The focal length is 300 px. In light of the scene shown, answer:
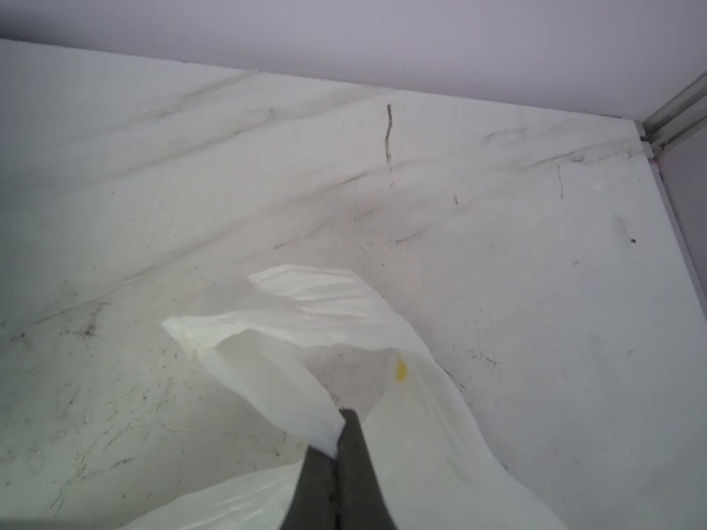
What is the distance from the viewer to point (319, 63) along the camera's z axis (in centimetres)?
31.7

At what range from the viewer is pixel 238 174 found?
0.26 meters

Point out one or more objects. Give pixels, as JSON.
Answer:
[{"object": "aluminium frame post", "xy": [704, 96]}]

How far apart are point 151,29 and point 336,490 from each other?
1.338ft

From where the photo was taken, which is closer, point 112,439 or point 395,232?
point 112,439

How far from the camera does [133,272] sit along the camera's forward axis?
0.718ft

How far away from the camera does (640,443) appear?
0.23m

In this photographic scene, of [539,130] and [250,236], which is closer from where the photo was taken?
[250,236]

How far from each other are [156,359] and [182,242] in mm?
85

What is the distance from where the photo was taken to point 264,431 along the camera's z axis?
19.9cm

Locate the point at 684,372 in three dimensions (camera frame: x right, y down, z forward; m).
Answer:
(0.260, 0.079, 0.256)

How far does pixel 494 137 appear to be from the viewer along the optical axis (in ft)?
1.03

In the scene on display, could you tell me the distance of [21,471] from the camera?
172 mm

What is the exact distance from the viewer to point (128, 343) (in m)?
0.20

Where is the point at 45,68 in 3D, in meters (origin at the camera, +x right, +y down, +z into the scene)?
(-0.305, -0.183, 0.268)

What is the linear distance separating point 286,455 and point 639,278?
324 millimetres

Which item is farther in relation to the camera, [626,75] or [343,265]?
[626,75]

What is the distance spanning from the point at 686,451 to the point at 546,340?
11.2 centimetres
